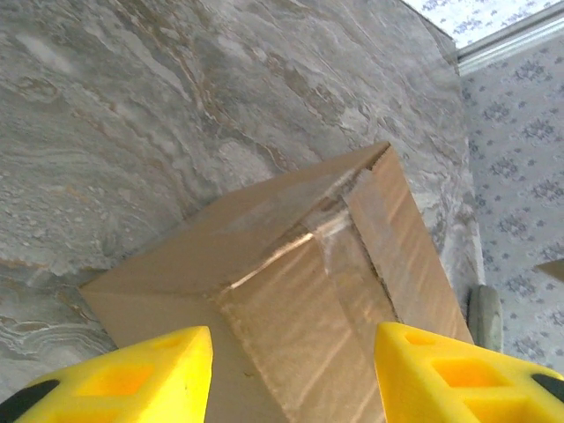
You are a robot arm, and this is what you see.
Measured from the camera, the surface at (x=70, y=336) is 21.7 centimeters away.
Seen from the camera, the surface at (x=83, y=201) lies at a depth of 23.0 centimeters.
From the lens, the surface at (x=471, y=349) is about 7.1 centimeters away.
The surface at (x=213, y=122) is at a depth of 30.3 centimeters.
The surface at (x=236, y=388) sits 12.1 centimeters from the camera.
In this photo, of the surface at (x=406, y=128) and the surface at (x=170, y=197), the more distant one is the surface at (x=406, y=128).
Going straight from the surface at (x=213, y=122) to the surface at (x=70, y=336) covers 19.3 centimeters.
